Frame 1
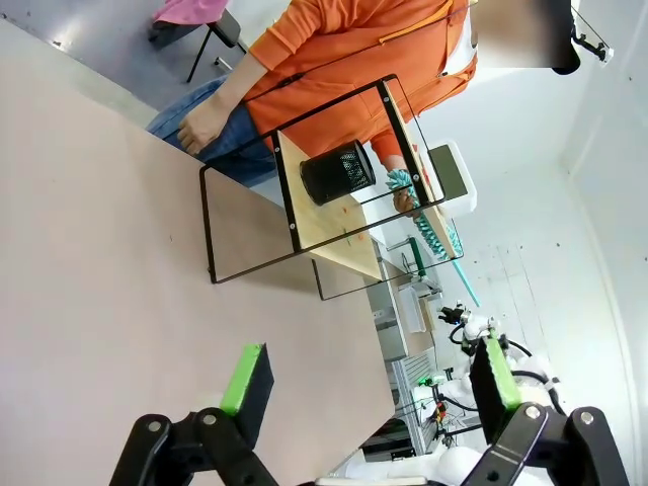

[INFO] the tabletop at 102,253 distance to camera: 1.3 feet.
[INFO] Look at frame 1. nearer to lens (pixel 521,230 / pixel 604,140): Pixel 604,140.
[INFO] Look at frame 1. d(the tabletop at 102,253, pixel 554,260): 14.0 feet.
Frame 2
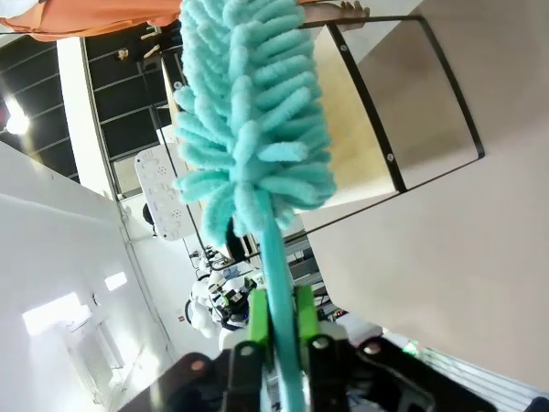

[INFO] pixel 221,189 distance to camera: 0.4 feet.
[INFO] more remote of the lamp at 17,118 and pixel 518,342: The lamp at 17,118.
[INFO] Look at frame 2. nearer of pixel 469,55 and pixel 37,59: Pixel 469,55.
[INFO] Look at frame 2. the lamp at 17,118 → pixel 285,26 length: 19.1 feet.
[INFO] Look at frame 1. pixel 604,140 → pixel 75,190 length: 13.8 feet.
